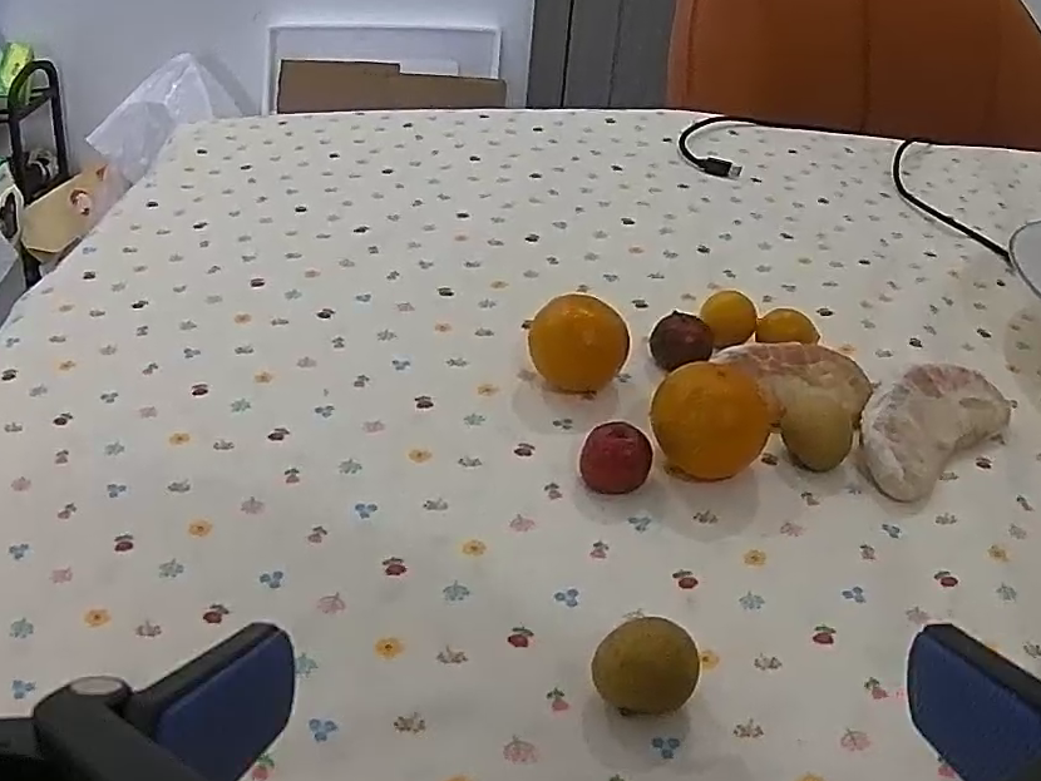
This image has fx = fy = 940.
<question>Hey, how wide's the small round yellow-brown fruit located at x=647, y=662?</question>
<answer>2.8 centimeters or so.</answer>
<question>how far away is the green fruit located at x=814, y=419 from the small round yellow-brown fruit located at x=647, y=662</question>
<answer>That's roughly 13.3 centimeters.</answer>
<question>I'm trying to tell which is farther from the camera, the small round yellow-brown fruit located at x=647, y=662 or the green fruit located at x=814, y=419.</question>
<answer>Farther: the green fruit</answer>
